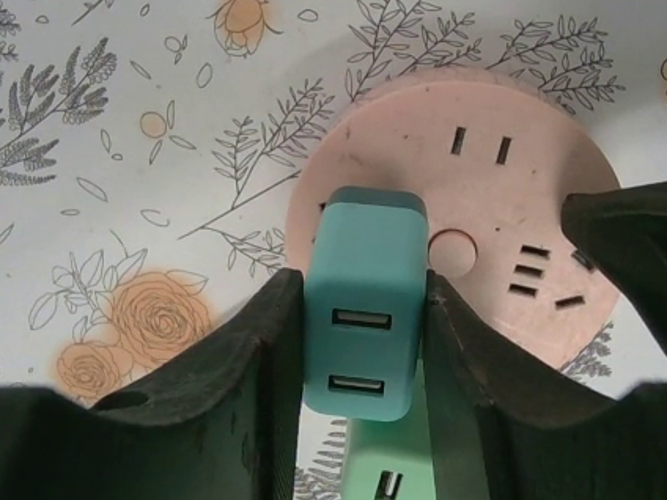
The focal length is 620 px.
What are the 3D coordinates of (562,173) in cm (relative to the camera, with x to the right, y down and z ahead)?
(6.3, -2.1, 16.6)

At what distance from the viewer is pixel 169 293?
0.235 meters

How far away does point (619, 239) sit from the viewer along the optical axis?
14.5 cm

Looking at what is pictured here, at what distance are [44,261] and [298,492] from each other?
13.8 cm

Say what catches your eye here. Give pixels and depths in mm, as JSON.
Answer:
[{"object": "light green plug", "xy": [386, 488], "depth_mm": 152}, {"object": "round pink socket", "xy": [488, 181], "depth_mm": 170}]

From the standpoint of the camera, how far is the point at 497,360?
8.9 centimetres

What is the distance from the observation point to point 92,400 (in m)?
0.261

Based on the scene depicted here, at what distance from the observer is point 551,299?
0.594ft

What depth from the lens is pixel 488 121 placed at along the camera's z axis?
0.164 metres

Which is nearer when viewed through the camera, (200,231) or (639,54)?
(639,54)

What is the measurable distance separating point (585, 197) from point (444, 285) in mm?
54

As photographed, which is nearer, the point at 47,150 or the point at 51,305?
the point at 47,150

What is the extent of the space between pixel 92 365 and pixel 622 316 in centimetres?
20.3

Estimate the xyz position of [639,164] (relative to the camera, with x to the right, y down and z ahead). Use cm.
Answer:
(9.7, -2.7, 19.0)

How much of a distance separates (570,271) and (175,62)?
0.140 metres

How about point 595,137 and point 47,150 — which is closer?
point 595,137

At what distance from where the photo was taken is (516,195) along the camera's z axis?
0.170 metres

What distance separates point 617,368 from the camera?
0.219 m
